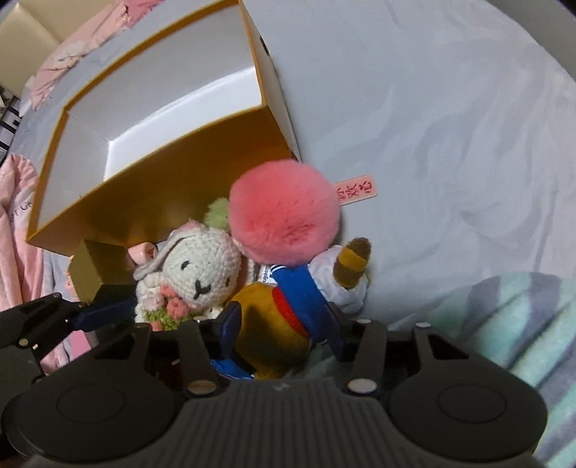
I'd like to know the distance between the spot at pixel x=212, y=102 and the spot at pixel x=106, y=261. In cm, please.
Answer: About 23.4 centimetres
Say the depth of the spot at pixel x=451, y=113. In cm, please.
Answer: About 23.7 centimetres
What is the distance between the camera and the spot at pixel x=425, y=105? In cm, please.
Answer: About 24.8 centimetres
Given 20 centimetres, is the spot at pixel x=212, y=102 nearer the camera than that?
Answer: No
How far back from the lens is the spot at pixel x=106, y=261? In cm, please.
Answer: About 21.2 centimetres
